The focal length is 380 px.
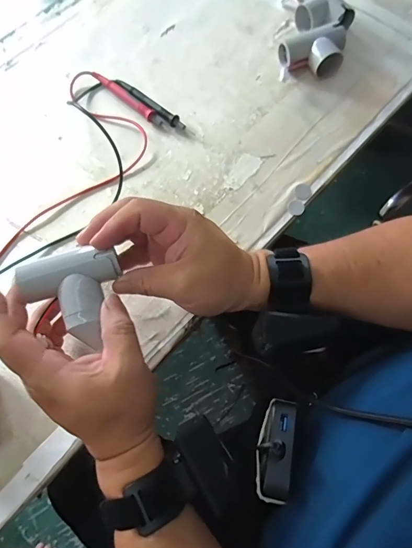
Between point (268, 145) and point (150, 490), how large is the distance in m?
0.361

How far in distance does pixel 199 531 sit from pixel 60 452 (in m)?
0.137

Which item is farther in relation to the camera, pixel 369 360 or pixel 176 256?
pixel 369 360

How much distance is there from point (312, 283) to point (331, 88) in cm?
27.7

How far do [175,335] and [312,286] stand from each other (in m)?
0.135

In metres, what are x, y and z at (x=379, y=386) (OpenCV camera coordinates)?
(0.134, 0.088, 0.292)

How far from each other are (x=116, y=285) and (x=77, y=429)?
0.373 feet

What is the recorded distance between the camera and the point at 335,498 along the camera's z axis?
0.258 meters

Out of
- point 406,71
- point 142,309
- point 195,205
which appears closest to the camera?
point 142,309

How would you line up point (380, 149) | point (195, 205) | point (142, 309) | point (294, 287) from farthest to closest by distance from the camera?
point (380, 149)
point (195, 205)
point (142, 309)
point (294, 287)

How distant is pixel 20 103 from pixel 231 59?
0.268 m

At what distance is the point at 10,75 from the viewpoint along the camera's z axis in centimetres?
47.7

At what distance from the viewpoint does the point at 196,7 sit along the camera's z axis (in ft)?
1.676

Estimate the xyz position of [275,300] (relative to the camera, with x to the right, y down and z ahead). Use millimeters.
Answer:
(61, 23, 331)

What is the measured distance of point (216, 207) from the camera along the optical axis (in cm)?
40.7

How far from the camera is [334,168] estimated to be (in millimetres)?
421

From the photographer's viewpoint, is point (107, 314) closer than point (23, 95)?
Yes

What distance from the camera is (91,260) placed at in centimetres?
29.8

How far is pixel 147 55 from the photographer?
19.08 inches

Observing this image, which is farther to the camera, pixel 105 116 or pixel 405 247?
pixel 105 116

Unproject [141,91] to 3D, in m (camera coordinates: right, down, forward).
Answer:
(-0.078, -0.221, 0.456)

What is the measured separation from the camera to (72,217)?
1.330ft

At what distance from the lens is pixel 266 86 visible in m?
0.461
